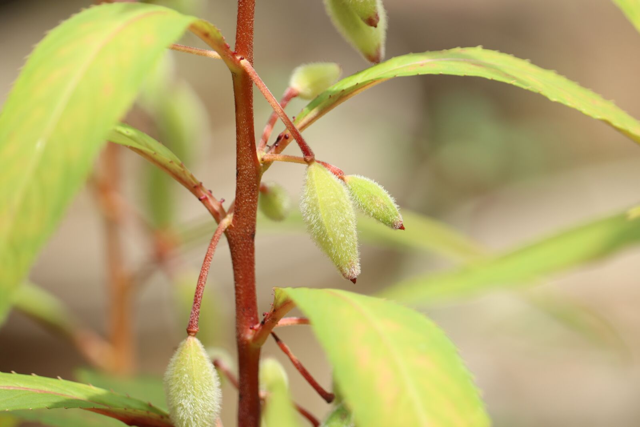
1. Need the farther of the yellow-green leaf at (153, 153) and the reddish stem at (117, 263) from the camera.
the reddish stem
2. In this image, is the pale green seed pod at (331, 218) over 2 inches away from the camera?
yes
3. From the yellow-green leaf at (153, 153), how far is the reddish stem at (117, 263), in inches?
3.6 inches
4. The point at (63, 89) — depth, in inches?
3.9 inches
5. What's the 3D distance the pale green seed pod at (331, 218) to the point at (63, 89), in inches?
1.4 inches
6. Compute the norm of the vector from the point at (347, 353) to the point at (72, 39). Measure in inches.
1.8 inches
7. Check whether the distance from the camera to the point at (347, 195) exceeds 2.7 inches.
yes
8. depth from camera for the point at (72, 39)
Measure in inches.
4.0 inches
